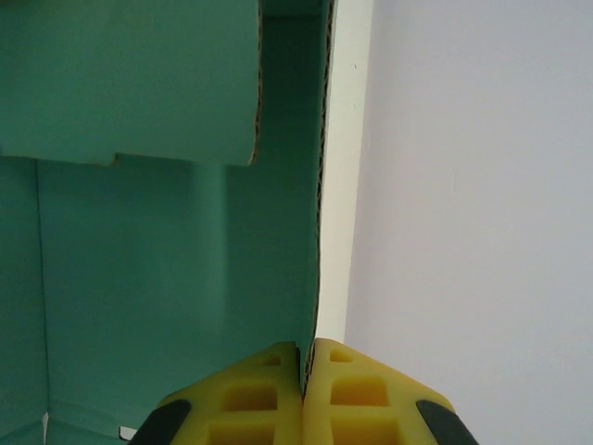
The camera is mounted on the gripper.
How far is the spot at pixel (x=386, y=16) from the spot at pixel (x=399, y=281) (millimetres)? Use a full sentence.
Measured in 3D, the distance from the spot at pixel (x=386, y=16) to the spot at pixel (x=399, y=281) is 330 mm.

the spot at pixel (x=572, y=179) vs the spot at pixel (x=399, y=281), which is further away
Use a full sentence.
Of the spot at pixel (x=572, y=179) and the spot at pixel (x=399, y=281), the camera is farther from the spot at pixel (x=399, y=281).

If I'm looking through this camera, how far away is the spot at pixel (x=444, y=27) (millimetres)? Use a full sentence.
From the lens, the spot at pixel (x=444, y=27) is about 409 mm away.

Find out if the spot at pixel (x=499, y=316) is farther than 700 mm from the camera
no

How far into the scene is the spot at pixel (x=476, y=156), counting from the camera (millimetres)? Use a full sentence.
The picture puts the spot at pixel (x=476, y=156) at a depth of 415 mm.

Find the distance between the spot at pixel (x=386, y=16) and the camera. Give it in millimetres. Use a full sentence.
The z-distance from the camera to the spot at pixel (x=386, y=16) is 433 mm.

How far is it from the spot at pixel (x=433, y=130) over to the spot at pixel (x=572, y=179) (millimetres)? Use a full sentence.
The straight-line distance between the spot at pixel (x=433, y=130) and the spot at pixel (x=572, y=179) is 153 mm.

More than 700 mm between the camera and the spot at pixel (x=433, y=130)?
no

